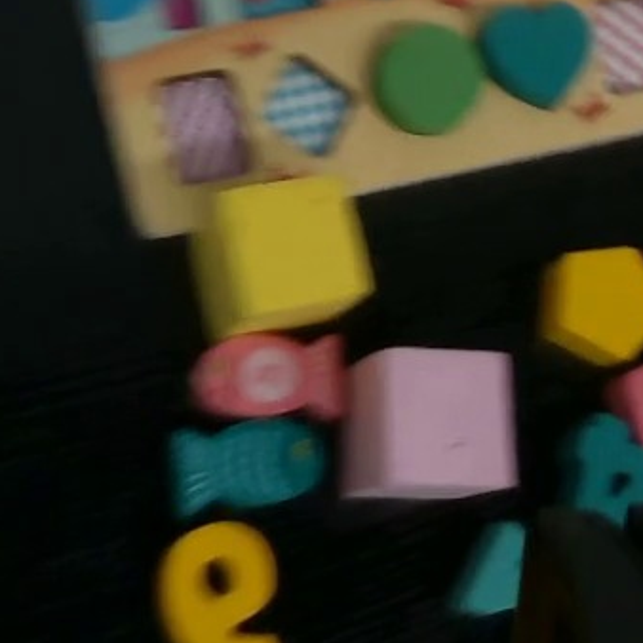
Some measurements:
<question>If arms enter from the left and right edges of the photo and the nearer arm always does the grasp, should the right arm take the teal heart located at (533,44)?
Options: yes | no</question>
<answer>yes</answer>
<question>From the camera's viewpoint, should the yellow cube located at (278,248) be moved right or left to close the sideways gap to the teal heart?
Options: left | right</question>
<answer>right</answer>
<question>If the wrist camera rolled 180 degrees about its lens axis, on which side of the yellow cube located at (278,248) would the green circle appear, left or right?
Options: left | right</question>
<answer>left</answer>
<question>To shove the green circle toward the middle of the image, which side of it do you press on, left or right?
Options: left | right</question>
<answer>right</answer>
